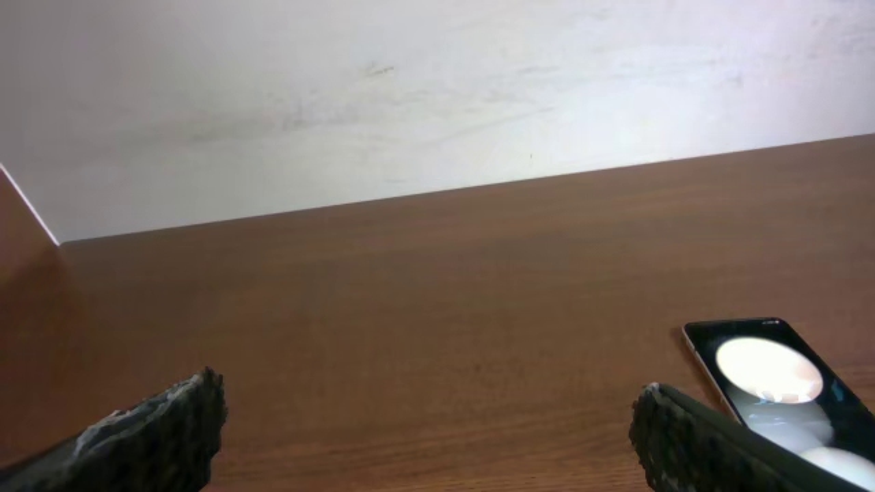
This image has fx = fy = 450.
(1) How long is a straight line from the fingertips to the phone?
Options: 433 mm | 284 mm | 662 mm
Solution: 284 mm
